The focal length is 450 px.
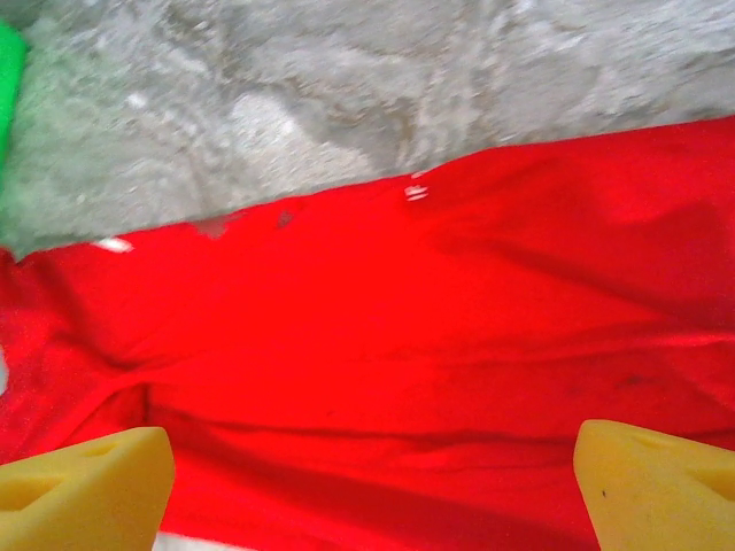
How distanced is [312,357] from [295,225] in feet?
0.28

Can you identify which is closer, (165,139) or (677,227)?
(677,227)

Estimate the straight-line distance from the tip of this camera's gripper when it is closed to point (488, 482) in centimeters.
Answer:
15.4

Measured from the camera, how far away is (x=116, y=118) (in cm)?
43.7

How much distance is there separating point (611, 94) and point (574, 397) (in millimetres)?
151

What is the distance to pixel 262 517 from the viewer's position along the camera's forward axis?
272 millimetres

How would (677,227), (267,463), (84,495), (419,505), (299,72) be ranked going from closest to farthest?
(84,495) → (677,227) → (419,505) → (267,463) → (299,72)

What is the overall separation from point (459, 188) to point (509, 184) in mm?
26

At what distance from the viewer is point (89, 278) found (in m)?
0.39

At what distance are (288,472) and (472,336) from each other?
14.0 cm

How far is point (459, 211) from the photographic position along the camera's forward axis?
245 millimetres

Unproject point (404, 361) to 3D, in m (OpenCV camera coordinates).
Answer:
(0.020, 0.048, 0.251)

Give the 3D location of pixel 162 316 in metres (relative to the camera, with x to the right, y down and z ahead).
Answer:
(-0.157, 0.031, 0.339)

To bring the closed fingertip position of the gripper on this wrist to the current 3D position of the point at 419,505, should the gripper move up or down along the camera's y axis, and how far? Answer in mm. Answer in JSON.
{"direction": "down", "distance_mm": 85}

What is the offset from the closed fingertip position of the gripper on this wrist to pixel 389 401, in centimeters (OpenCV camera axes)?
(1.1, 3.5, 15.9)

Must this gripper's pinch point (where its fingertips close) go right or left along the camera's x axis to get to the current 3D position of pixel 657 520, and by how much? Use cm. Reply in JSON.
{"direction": "right", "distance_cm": 4.4}

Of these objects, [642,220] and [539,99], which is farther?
[539,99]

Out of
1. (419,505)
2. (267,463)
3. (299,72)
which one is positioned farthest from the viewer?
(299,72)

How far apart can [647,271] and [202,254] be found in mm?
278

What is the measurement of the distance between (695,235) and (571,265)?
5.1cm

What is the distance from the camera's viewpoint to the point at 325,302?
0.28m

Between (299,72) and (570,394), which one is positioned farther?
(299,72)

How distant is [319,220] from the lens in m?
0.28

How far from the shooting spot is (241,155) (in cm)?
34.4

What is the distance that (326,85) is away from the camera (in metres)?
0.31

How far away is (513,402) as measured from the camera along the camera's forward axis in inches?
8.70

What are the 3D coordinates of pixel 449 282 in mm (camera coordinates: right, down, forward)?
(44, 4, 243)
